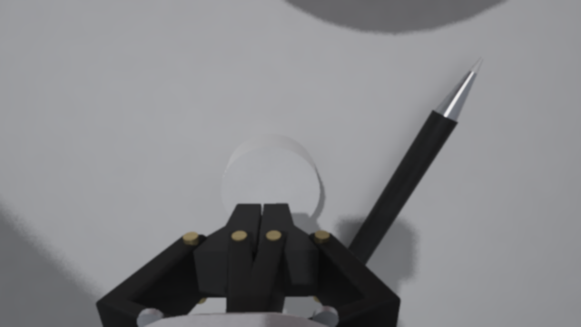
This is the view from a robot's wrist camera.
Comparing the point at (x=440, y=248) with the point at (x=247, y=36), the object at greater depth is the point at (x=440, y=248).
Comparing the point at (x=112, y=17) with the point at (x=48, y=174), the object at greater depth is the point at (x=48, y=174).
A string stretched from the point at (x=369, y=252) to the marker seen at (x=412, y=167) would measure 56 millimeters.
